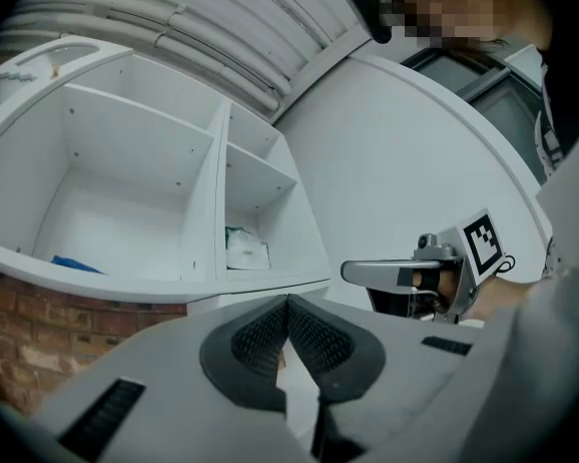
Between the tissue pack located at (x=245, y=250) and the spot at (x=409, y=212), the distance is 61.4 centimeters.
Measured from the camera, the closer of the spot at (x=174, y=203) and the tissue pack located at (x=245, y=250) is the tissue pack located at (x=245, y=250).
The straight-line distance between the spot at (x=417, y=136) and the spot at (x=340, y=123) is 45.8 centimeters.
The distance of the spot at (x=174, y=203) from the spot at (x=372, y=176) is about 78.2 centimeters.
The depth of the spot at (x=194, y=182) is 32.2 centimeters.
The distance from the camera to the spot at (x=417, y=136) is 48.2 centimeters.
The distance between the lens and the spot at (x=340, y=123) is 77.2 centimeters.
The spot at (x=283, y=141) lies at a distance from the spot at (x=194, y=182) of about 43.9 centimeters.
